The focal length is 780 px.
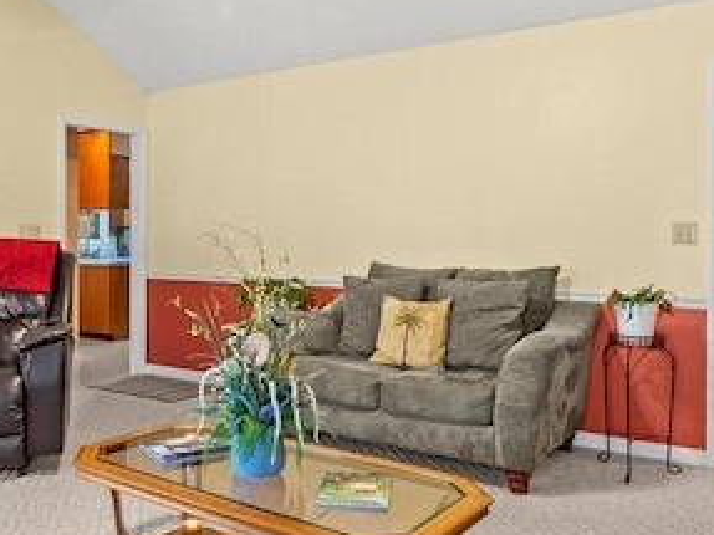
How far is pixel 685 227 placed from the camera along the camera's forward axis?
13.6 feet

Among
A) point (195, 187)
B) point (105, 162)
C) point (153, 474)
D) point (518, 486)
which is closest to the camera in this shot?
point (153, 474)

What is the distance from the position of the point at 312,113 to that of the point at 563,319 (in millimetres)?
2250

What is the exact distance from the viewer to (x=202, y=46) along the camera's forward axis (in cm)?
533

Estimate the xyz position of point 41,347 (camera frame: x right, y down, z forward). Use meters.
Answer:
(-1.45, 0.36, 3.42)

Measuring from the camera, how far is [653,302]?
3.96m

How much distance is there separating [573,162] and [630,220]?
1.40 feet

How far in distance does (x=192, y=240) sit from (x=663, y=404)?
340cm

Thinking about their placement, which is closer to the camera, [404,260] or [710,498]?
[710,498]

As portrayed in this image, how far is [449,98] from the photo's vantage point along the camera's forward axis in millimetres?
4761

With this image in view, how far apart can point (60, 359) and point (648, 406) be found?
117 inches

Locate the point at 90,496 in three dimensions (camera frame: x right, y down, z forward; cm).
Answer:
(-113, 97, 319)

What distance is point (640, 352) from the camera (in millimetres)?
4246

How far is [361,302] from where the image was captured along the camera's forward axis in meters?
4.33

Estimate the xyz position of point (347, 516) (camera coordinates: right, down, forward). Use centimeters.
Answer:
(-3, 65, 205)

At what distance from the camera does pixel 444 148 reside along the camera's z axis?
15.7 feet

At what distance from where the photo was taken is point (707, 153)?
160 inches

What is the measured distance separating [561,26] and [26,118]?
343 centimetres

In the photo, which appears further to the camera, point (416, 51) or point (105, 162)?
point (105, 162)

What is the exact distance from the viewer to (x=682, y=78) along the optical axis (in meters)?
4.11

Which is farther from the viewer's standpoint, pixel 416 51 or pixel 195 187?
pixel 195 187

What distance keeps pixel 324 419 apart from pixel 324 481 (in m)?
1.61

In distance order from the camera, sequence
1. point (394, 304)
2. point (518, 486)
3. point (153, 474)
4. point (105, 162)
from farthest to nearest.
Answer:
1. point (105, 162)
2. point (394, 304)
3. point (518, 486)
4. point (153, 474)
